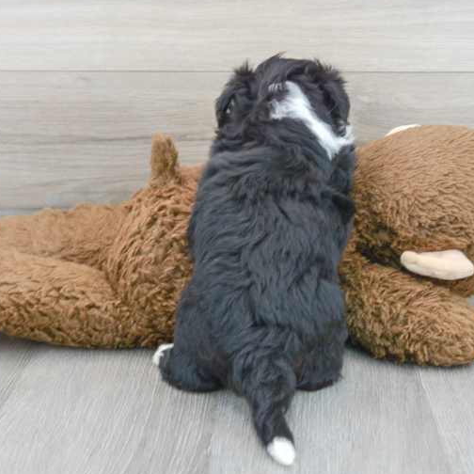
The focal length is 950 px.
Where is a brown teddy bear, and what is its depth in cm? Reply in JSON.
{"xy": [146, 261], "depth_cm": 76.8}
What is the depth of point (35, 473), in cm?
63.8
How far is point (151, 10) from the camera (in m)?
0.900
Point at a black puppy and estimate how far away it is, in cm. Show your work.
Pixel: (267, 245)
Endpoints: (270, 454), (290, 59)
Apparent span = √((290 − 270)² + (454 − 59)²) = 396 px
Physical span ≈ 29.6 cm
Distance = focal length × physical span / apparent span = 950 × 29.6 / 396 = 71.0 cm
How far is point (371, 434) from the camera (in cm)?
68.0
